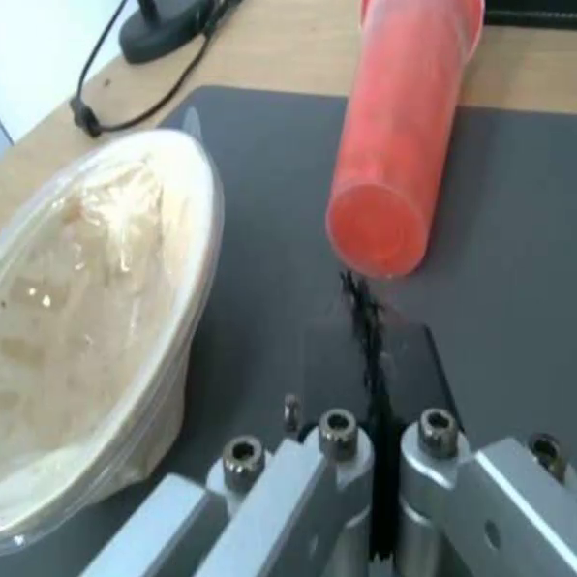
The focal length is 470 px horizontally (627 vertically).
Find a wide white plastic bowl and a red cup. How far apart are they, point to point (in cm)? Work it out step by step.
Wide white plastic bowl: at (43, 417), depth ≈ 23.6 cm
Red cup: at (420, 6), depth ≈ 29.4 cm
Gap across the image ≈ 27.4 cm
Depth gap = 29.4 − 23.6 = 5.8 cm
Distance = √(gap across the image² + depth gap²) = √(27.4² + 5.8²) = 28.0 cm
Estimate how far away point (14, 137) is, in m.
0.97
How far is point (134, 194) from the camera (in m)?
0.31
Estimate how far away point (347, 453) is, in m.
0.09
